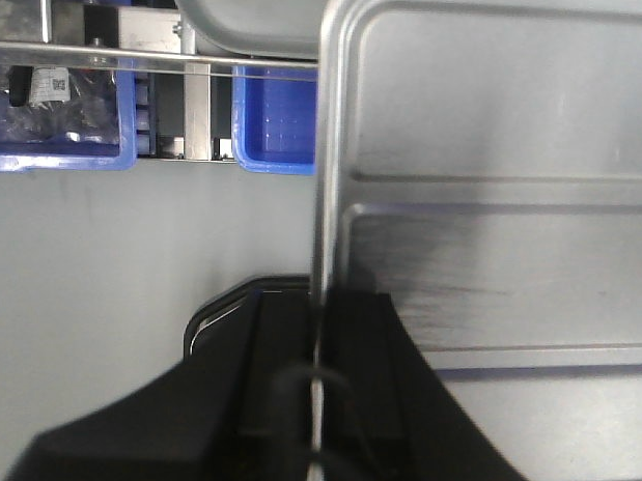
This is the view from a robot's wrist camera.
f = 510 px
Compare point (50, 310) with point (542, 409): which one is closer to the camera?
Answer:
point (542, 409)
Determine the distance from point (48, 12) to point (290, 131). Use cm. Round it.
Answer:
63
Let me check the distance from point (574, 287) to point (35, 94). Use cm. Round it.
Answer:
72
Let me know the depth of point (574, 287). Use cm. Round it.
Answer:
14
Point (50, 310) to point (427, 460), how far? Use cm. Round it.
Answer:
101
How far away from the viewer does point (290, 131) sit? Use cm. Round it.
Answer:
85
